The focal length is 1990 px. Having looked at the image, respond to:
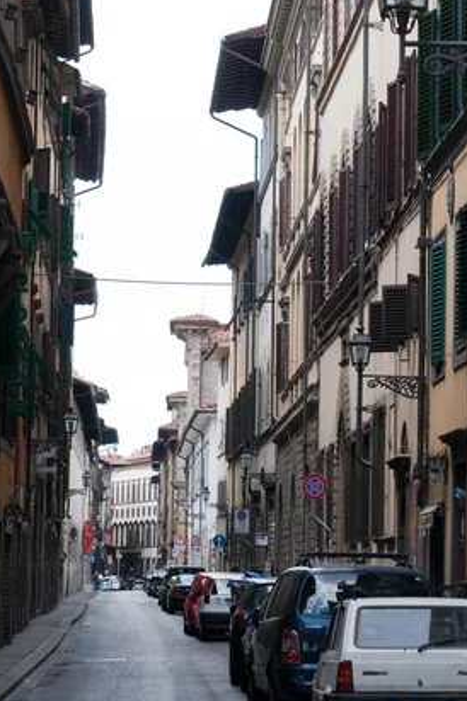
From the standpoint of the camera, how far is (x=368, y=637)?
16445 mm

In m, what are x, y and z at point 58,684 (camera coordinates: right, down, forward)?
(-2.53, 4.85, 28.76)

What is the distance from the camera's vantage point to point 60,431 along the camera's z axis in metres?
64.4

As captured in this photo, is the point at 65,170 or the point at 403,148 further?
the point at 65,170

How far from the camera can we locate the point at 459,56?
45.8ft

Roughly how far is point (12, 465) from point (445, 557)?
15.2m

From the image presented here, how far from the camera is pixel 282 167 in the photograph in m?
62.2

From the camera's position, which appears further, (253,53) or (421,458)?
(253,53)

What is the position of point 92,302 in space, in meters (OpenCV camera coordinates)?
(-5.48, -1.89, 77.49)

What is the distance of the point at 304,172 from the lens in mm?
53737

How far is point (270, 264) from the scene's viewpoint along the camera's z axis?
66615mm

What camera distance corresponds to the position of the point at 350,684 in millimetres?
16127

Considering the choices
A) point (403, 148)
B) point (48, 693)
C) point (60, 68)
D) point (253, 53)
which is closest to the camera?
point (48, 693)

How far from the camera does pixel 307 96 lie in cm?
5305

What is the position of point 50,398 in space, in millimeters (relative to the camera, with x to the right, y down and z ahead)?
(-5246, 1391, 56936)

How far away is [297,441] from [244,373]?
903 inches

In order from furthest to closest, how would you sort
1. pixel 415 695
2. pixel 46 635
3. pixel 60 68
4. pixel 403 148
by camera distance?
pixel 60 68 → pixel 46 635 → pixel 403 148 → pixel 415 695

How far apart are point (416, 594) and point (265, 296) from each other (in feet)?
161

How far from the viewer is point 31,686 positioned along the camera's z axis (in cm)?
2828

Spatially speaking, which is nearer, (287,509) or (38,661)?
(38,661)

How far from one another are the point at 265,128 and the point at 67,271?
11.3 meters

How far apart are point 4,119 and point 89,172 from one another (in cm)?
4671

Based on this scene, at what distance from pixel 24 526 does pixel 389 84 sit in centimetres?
1446
